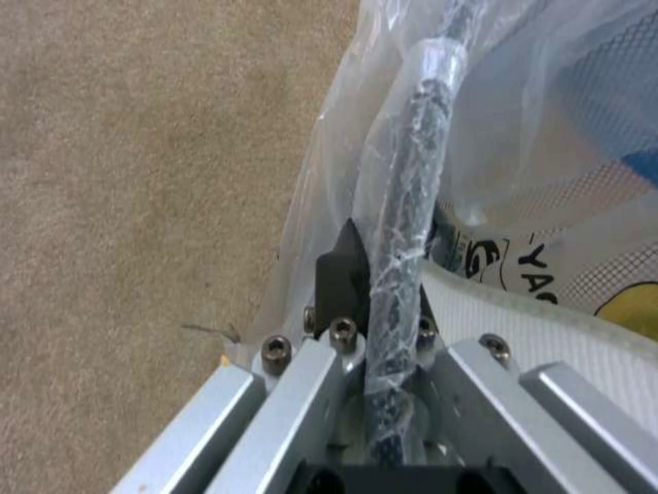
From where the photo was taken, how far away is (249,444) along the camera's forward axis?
0.07m

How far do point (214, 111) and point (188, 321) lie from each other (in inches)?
7.30

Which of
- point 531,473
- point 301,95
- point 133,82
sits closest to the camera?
point 531,473

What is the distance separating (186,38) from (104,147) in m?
0.14

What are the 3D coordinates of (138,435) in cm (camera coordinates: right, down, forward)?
(-18.2, 13.5, 31.7)

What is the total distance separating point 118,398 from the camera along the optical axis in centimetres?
31.7

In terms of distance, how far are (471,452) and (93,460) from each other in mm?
349

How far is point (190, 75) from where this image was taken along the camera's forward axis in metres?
0.39

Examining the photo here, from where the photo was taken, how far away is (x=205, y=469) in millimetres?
68

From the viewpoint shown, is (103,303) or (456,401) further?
(103,303)

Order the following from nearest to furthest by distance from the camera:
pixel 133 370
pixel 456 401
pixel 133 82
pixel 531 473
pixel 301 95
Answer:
1. pixel 531 473
2. pixel 456 401
3. pixel 133 370
4. pixel 133 82
5. pixel 301 95

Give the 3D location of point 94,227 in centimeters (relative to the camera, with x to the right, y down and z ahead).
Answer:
(-23.7, -1.5, 33.8)

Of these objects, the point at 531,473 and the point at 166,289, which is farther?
the point at 166,289

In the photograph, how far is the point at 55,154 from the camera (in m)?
0.34

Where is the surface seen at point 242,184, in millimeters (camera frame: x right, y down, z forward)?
(-101, -55, 396)

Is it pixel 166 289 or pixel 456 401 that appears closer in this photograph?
pixel 456 401

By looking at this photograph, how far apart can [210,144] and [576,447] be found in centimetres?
39.4

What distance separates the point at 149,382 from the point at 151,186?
0.504 feet

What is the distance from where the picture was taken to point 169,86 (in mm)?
383

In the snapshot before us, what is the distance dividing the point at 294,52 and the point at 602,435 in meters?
0.45

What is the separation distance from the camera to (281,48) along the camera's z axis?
1.451 feet

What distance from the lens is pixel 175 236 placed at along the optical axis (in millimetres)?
361

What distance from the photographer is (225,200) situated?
0.39 meters
